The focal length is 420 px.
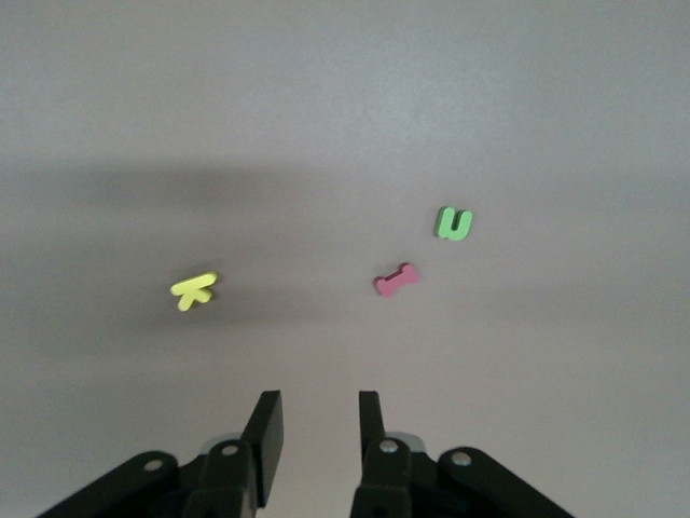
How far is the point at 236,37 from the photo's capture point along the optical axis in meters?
0.28

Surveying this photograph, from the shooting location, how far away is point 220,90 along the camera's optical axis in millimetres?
287

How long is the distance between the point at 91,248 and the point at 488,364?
0.34 metres

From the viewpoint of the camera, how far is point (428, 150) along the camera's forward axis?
0.31 meters

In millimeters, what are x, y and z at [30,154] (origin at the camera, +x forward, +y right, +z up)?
(287, -220, 73)

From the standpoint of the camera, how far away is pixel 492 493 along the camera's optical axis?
0.10 meters

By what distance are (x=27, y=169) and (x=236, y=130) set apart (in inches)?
5.84

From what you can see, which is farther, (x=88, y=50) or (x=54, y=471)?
(x=54, y=471)

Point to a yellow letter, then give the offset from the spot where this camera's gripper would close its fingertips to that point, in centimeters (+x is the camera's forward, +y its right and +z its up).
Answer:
(195, 288), offset (15.1, -10.4, 3.9)

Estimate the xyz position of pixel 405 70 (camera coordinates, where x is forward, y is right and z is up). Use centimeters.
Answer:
(29.4, 4.2, 13.5)

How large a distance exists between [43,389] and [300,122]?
29.5cm

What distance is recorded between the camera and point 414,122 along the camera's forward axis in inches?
11.98

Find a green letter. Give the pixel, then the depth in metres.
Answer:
[454,223], 0.326 metres

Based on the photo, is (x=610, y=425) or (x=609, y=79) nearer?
(x=609, y=79)

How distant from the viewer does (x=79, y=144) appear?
28.8 centimetres

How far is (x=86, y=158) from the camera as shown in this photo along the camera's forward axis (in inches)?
11.44

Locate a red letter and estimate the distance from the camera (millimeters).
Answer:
[396, 280], 328 millimeters

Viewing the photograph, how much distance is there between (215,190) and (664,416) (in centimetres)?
46.1

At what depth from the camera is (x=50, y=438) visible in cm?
34.6
